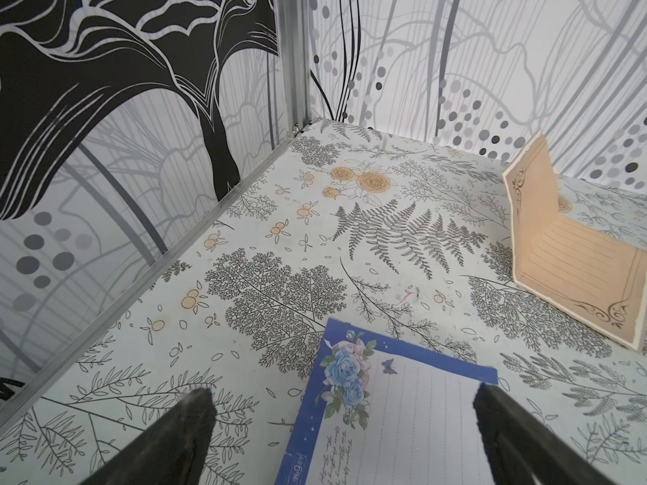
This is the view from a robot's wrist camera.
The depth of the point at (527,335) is 0.205 m.
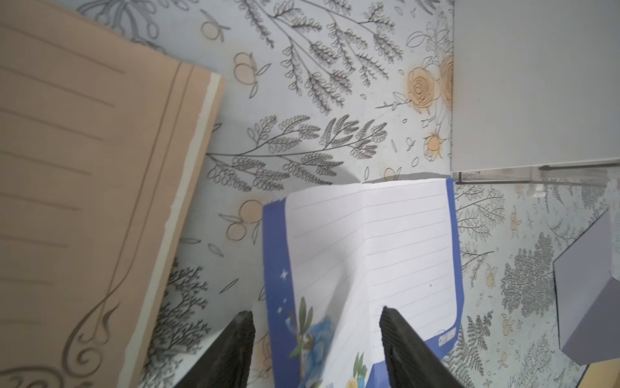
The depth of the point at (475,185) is 0.192 m.
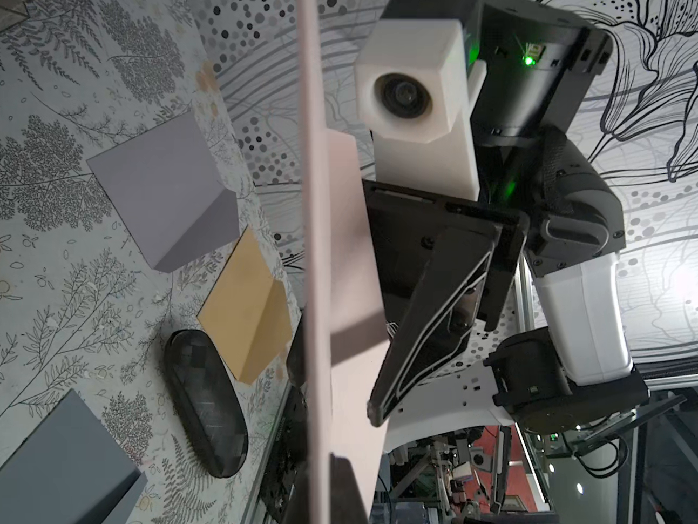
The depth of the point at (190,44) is 0.537 m.
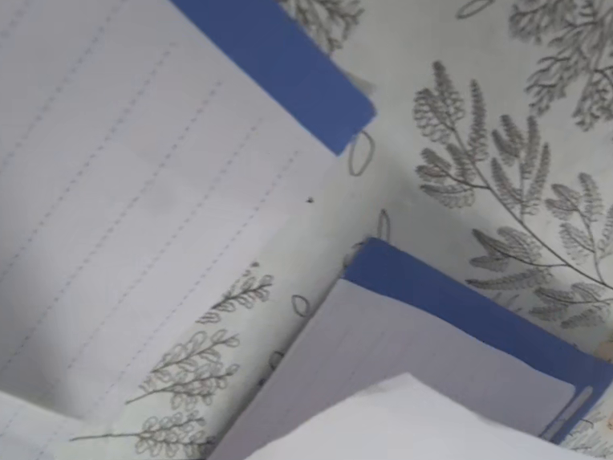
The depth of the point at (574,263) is 0.152 m.
